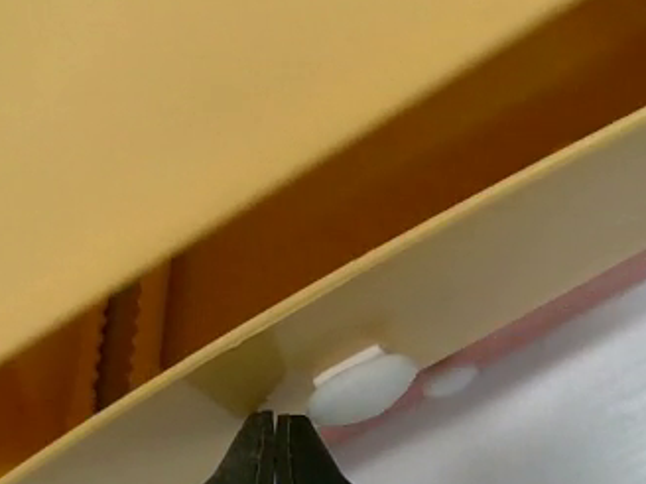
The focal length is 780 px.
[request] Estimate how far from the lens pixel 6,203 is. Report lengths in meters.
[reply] 0.136
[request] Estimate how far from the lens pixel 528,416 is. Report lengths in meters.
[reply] 0.310
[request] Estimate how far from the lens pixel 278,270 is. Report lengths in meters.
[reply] 0.208
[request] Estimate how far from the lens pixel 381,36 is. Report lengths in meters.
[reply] 0.121
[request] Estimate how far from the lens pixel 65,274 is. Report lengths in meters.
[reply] 0.128
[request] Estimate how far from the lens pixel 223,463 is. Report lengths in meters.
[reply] 0.112
